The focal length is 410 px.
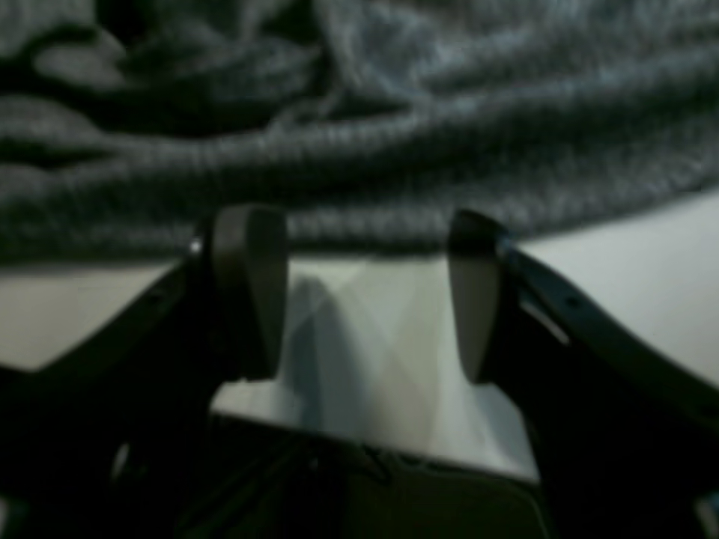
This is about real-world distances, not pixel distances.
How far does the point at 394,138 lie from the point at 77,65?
0.348 ft

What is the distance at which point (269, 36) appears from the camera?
0.141 m

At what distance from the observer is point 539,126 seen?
122 millimetres

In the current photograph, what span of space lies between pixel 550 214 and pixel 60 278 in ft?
0.472

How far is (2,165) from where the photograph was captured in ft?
0.416

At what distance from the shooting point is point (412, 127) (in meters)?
0.112

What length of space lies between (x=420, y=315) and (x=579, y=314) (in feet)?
0.181

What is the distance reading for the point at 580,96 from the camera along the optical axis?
0.126 metres

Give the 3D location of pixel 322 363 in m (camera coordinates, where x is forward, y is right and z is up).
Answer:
(0.121, -0.011, -0.028)

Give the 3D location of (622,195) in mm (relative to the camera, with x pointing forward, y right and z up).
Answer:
(125, 81, 23)

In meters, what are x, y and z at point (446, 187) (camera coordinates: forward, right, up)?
(0.116, 0.025, 0.023)

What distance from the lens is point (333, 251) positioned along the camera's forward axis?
115 millimetres

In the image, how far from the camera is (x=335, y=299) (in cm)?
12.4

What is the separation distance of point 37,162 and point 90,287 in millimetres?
44

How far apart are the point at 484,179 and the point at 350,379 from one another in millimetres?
69

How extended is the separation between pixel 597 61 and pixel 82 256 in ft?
0.568

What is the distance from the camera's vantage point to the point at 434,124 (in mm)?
112

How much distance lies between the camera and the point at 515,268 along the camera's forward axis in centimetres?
7.8
